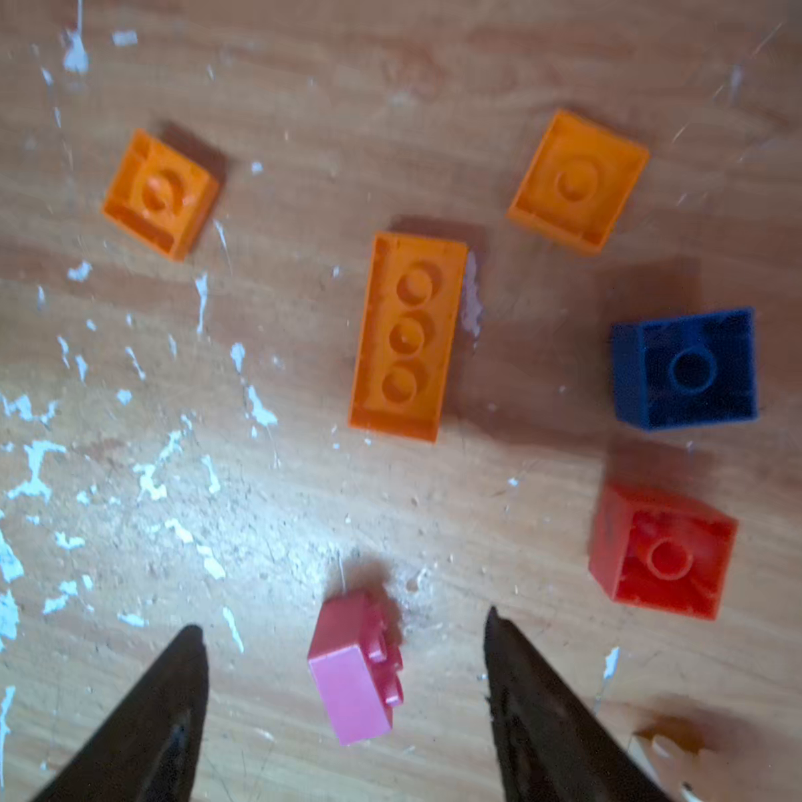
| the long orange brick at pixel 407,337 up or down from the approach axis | up |
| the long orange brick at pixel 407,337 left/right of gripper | right |
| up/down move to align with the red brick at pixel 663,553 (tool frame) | 2.3cm down |
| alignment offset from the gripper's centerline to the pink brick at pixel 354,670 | 0.2cm right and 5.9cm down |
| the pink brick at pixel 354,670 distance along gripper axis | 3.4cm |
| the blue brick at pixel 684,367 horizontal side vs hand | right |
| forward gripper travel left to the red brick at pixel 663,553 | 4.9cm |
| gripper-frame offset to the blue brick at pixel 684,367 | 10.6cm right, 3.0cm up and 6.9cm forward |
